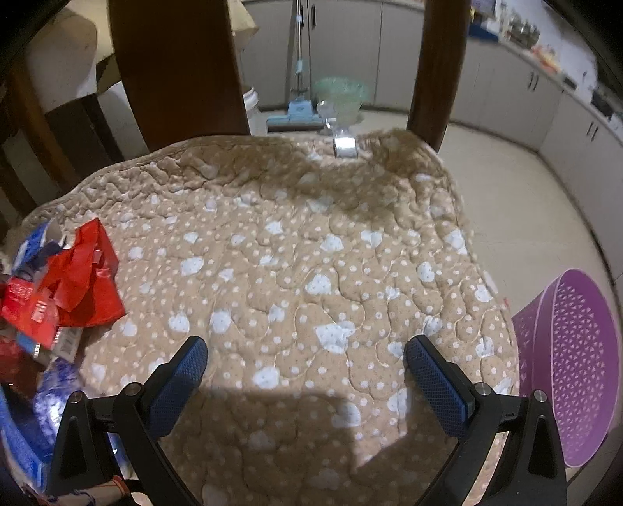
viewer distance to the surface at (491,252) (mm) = 641
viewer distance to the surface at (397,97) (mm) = 1054
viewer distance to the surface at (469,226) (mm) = 129
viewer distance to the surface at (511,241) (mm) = 664
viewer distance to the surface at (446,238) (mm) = 131
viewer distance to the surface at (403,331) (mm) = 107
